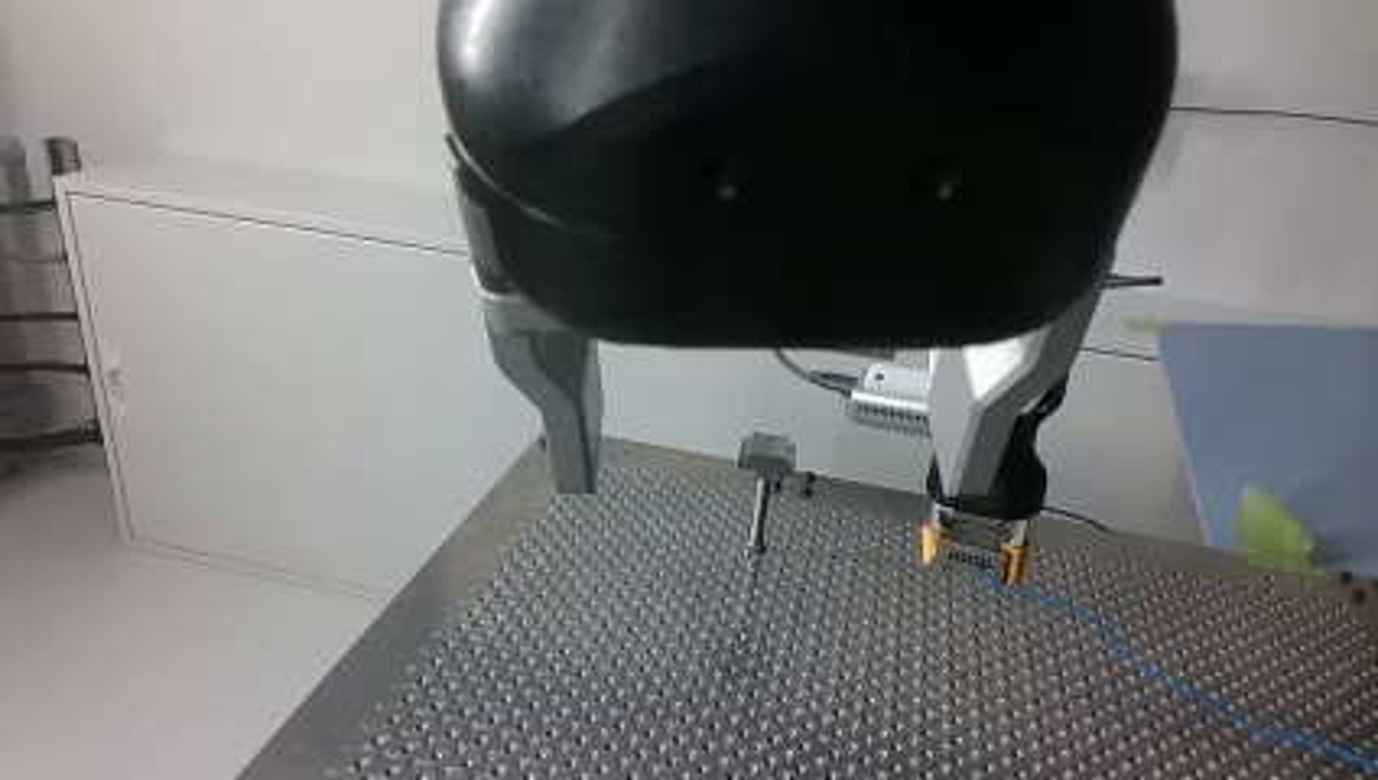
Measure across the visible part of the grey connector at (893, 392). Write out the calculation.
Physical size ≈ 3.6 cm
Endpoints: (887, 426), (899, 366)
Size in the image = √((899 − 887)² + (426 − 366)²) = 61 px
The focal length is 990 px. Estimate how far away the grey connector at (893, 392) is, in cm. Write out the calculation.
Distance from the camera = focal length × physical size ÷ size in the image = 990 × 3.6 ÷ 61 = 58.4 cm
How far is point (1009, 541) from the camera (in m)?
0.650
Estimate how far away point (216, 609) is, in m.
1.755
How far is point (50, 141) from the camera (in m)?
1.820
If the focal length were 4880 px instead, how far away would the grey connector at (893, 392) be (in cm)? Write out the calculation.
Distance from the camera = focal length × physical size ÷ size in the image = 4880 × 3.6 ÷ 61 = 288.0 cm
